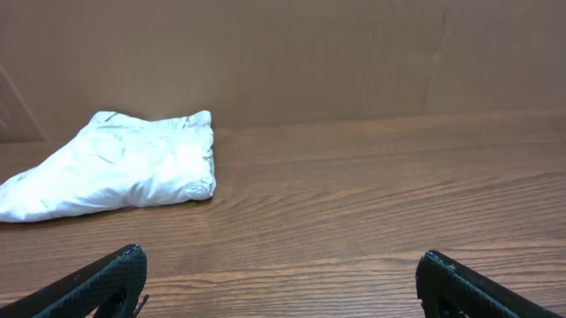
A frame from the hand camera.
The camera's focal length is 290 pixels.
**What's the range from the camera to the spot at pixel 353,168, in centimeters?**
45.9

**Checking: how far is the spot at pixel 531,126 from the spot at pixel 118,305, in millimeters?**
730

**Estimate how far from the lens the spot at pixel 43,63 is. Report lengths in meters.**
0.517

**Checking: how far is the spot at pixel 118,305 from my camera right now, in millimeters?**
82

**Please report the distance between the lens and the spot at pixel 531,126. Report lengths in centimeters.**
56.3

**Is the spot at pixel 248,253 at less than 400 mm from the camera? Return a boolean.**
true

